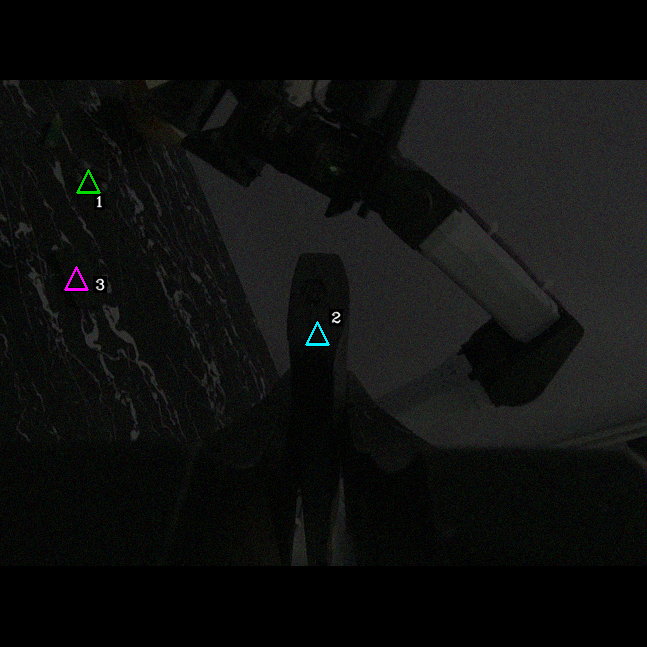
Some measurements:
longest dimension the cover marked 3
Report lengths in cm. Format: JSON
{"estimate_cm": 6.1}

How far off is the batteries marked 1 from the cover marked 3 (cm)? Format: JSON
{"estimate_cm": 14.0}

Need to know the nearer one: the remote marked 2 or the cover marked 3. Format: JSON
{"estimate": "remote"}

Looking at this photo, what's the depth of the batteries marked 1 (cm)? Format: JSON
{"estimate_cm": 44.3}

